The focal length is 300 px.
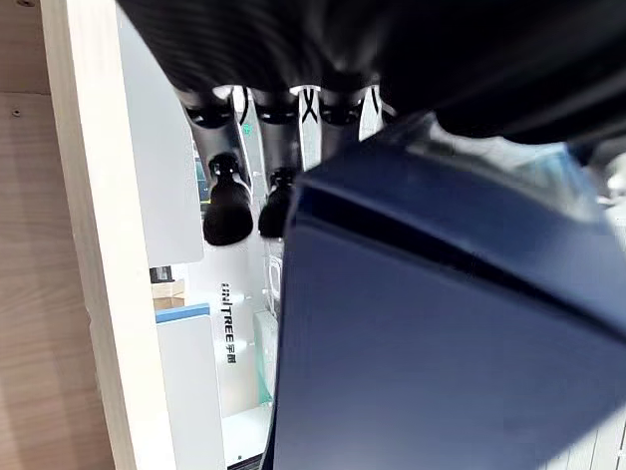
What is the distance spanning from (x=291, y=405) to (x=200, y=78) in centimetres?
7.6

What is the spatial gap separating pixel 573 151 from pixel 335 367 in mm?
76

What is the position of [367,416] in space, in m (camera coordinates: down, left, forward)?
(0.045, -0.013, 0.073)

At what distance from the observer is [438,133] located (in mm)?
56

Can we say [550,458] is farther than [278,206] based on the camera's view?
No

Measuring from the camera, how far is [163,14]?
1.98 inches

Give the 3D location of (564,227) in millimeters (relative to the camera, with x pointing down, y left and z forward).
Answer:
(-1, -45, 53)

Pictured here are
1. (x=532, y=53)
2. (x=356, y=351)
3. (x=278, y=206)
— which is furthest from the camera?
(x=278, y=206)

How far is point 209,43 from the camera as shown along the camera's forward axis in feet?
0.18

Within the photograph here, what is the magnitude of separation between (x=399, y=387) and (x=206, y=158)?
10.9 centimetres

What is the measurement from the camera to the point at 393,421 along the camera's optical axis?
0.07 metres

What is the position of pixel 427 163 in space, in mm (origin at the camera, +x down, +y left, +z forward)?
(-13, -21, 54)

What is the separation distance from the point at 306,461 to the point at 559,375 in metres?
0.07

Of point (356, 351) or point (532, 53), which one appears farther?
point (356, 351)

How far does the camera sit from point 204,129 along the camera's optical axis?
0.12 metres

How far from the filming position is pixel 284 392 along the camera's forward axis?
0.07 m

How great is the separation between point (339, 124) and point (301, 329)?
3.00 inches

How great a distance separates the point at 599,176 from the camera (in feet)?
0.47

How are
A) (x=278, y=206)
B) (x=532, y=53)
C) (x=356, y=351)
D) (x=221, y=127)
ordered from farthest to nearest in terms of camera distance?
(x=221, y=127), (x=278, y=206), (x=356, y=351), (x=532, y=53)

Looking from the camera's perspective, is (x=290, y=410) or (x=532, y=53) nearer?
(x=532, y=53)

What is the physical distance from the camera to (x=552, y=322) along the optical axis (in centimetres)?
4.6

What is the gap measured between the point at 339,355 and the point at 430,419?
0.03 metres

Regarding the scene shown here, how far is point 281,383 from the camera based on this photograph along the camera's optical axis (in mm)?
68
